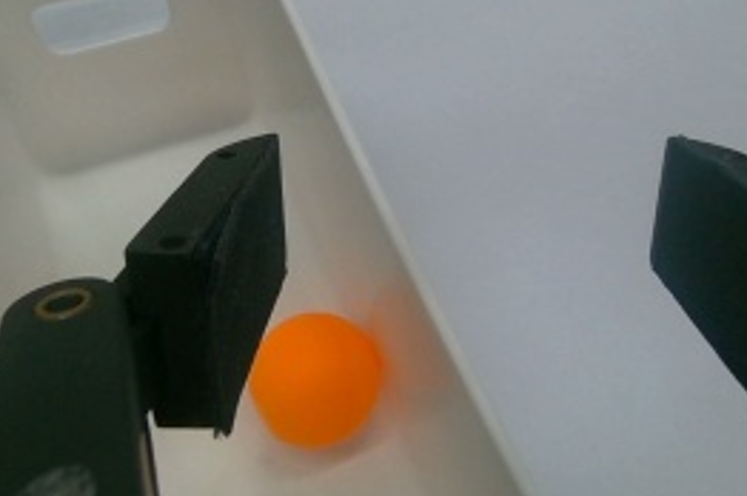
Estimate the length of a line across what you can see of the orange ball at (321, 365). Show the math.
Physical span ≈ 4.2 cm
Opposite edges: (301, 445), (334, 315)
Span in pixels = √((334 - 301)² + (445 - 315)²) = 134 px
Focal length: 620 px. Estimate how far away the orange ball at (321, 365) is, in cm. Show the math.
Distance = focal length × physical span / span in pixels = 620 × 4.2 / 134 = 19.4 cm
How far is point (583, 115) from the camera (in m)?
0.293
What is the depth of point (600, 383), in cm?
23.3
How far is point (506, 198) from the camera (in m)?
0.267
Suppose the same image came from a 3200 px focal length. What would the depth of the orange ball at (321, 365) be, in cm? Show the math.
Distance = focal length × physical span / span in pixels = 3200 × 4.2 / 134 = 100.3 cm
